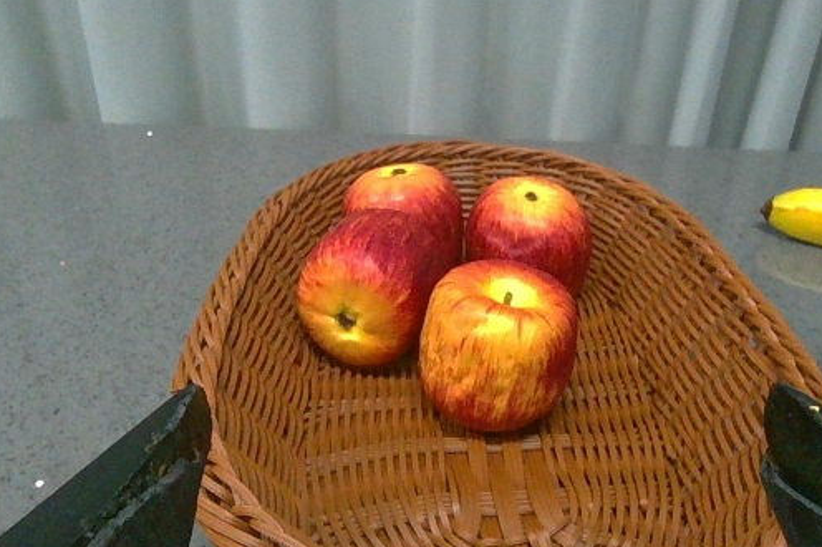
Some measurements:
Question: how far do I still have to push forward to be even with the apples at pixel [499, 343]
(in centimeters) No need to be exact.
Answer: 13

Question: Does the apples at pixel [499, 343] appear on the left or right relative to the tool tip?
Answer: right

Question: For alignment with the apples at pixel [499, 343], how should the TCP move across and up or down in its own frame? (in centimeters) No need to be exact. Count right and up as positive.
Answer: [2, -9]

